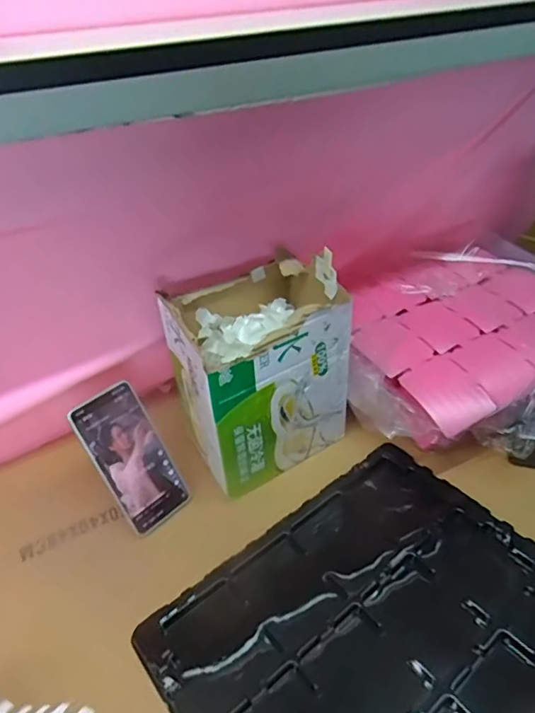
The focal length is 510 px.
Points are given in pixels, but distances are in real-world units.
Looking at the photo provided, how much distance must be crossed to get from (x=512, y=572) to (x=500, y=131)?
812 mm

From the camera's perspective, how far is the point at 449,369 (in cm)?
64.9

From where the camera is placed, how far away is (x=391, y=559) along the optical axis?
0.541m

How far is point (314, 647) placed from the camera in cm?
48.4

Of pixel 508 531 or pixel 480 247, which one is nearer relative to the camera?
pixel 508 531

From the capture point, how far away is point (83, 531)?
1.953 feet

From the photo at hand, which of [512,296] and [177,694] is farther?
[512,296]

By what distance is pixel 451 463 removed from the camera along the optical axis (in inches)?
26.03

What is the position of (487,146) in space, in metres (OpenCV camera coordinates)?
(0.444, -0.424, 1.035)

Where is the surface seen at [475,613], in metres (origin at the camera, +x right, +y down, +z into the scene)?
(0.205, 0.253, 0.505)

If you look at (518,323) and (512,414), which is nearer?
(512,414)

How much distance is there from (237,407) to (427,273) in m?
0.421

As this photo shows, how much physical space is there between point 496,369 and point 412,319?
0.450 feet

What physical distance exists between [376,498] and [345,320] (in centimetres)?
21.7

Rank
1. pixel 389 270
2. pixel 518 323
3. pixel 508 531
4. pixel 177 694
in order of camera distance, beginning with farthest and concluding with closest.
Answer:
pixel 389 270 → pixel 518 323 → pixel 508 531 → pixel 177 694

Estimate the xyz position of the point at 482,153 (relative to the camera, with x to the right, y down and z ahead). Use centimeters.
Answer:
(44.5, -42.0, 106.6)

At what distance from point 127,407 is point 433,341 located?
40.4cm

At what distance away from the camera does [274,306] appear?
662 mm

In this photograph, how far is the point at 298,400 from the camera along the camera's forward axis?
598 millimetres

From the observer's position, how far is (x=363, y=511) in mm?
597

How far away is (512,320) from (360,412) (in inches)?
10.26

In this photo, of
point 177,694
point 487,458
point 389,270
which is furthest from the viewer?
point 389,270

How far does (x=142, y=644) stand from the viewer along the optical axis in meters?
0.485
